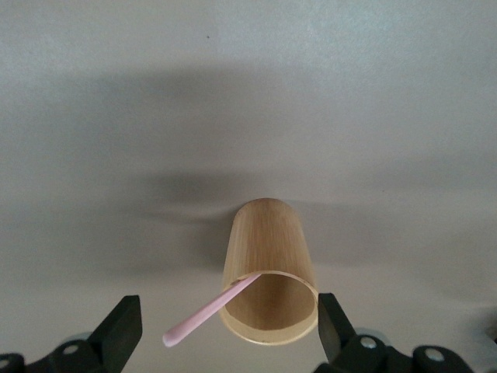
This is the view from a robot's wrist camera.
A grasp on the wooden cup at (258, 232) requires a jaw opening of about 7 centimeters.
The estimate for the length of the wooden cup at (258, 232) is 14 centimeters.
